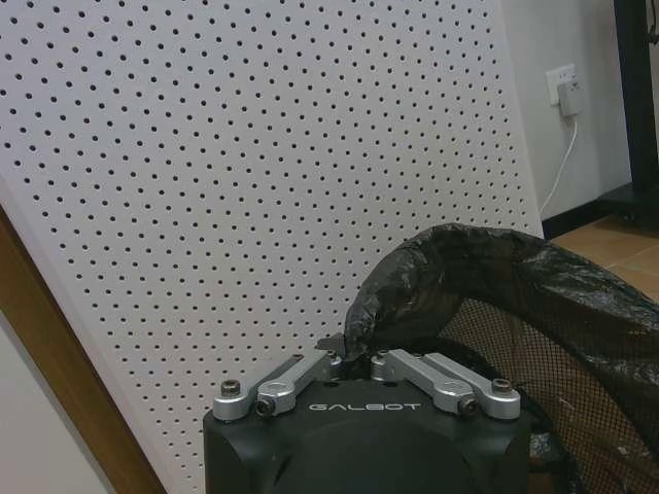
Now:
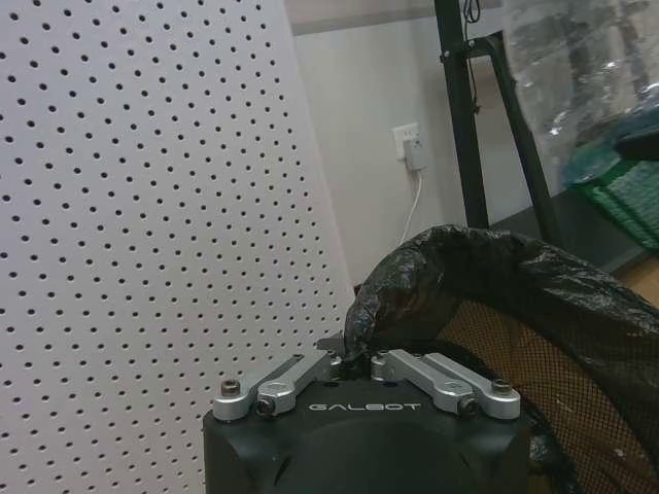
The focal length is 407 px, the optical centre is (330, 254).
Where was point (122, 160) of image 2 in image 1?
[368, 111]
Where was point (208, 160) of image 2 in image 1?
[431, 107]
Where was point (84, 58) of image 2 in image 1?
[346, 30]
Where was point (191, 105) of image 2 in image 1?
[419, 61]
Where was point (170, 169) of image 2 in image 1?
[402, 117]
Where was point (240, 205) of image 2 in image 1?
[455, 146]
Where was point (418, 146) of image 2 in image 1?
[575, 89]
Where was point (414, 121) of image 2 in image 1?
[570, 63]
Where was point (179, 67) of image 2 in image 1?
[411, 29]
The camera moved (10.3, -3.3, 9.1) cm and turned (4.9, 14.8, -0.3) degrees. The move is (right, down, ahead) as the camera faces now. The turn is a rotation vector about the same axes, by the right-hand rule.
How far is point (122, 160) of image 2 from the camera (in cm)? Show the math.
Same point in image 1: (368, 111)
Lens distortion: small
Corrected for the turn = (368, 111) rotated by (-4.9, -14.8, 0.3) degrees = (263, 148)
Shift in x = 263 - 122 = 141 px
Pixels from centre = 263 - 330 = -67 px
Depth = (focal length * move right - pixels from centre * move ahead) / shift = (407 * 10.3 - (-67) * 9.1) / 141 = (4192.1 - (-609.7)) / 141 = 4801.8 / 141 = 34.1 cm
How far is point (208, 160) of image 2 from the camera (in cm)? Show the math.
Same point in image 1: (431, 107)
Lens distortion: small
Corrected for the turn = (431, 107) rotated by (-4.9, -14.8, 0.3) degrees = (323, 149)
Shift in x = 323 - 208 = 115 px
Pixels from centre = 323 - 330 = -7 px
Depth = (focal length * move right - pixels from centre * move ahead) / shift = (407 * 10.3 - (-7) * 9.1) / 115 = (4192.1 - (-63.7)) / 115 = 4255.8 / 115 = 37.0 cm
